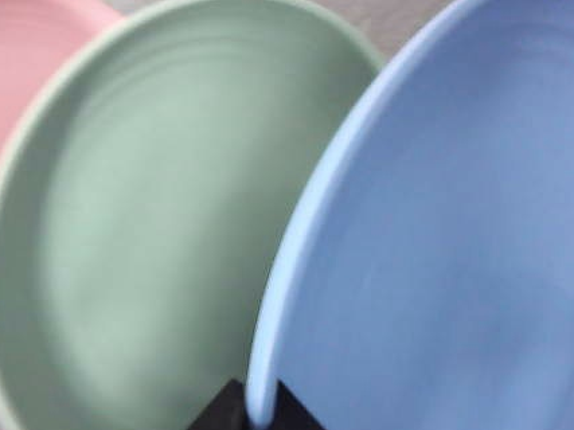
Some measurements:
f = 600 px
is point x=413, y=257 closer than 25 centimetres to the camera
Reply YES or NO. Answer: YES.
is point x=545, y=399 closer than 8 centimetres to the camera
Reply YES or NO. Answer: NO.
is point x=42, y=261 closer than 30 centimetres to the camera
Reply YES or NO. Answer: YES.
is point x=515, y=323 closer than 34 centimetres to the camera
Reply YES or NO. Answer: YES.
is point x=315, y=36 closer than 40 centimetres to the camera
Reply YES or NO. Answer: YES.
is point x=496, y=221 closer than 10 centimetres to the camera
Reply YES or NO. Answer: NO.
